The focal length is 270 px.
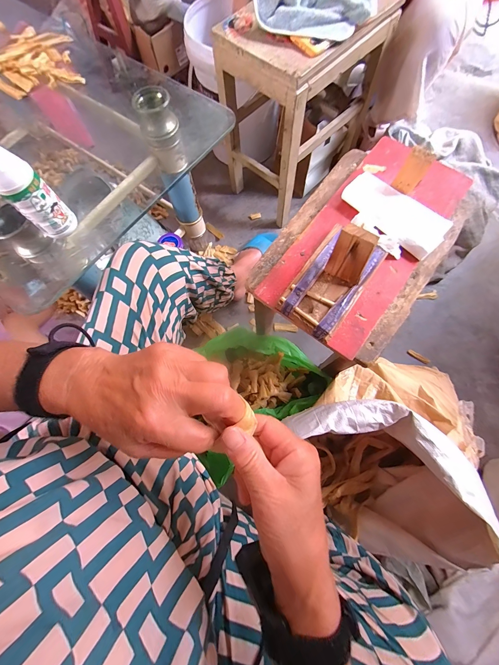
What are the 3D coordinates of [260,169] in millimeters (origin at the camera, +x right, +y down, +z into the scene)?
(32, -483, 786)

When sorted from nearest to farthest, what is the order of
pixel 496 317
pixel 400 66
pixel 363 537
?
1. pixel 363 537
2. pixel 400 66
3. pixel 496 317

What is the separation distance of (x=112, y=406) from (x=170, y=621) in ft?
0.664

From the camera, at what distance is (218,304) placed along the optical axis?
0.710 m

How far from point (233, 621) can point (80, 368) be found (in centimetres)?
34.8

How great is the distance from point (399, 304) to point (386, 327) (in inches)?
1.70

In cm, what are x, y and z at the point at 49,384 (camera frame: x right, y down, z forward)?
(-15.8, 4.1, 21.0)

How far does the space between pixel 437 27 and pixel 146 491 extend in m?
1.021

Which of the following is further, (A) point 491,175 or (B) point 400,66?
(A) point 491,175

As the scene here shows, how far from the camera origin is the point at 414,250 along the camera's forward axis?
1.278 ft

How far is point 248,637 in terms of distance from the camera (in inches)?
12.02

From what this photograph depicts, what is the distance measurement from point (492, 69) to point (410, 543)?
1.878 m

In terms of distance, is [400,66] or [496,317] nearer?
[400,66]

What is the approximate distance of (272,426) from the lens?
0.222 m

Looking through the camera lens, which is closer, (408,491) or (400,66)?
(408,491)

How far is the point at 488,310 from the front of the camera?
2.684 ft

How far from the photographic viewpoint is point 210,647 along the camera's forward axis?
245 millimetres

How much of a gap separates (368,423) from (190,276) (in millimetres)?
399

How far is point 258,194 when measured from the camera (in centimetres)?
99.9

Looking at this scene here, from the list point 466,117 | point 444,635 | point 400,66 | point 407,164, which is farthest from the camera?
point 466,117

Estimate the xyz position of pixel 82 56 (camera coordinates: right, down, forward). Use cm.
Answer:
(-65.6, -108.9, 104.8)

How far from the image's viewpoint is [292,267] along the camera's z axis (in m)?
0.400

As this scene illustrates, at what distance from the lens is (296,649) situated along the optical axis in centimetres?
18.0
